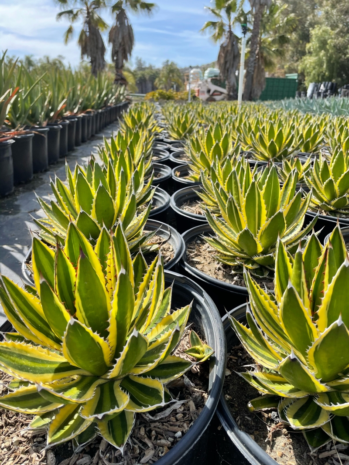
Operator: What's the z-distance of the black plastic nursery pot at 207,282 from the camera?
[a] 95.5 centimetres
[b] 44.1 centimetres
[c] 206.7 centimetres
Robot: a
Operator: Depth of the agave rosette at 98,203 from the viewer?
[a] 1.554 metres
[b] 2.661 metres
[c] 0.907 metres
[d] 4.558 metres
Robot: c
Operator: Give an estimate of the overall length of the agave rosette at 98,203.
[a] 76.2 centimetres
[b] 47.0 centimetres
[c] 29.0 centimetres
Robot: c
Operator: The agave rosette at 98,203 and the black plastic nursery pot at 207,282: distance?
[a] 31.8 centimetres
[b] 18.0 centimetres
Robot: a
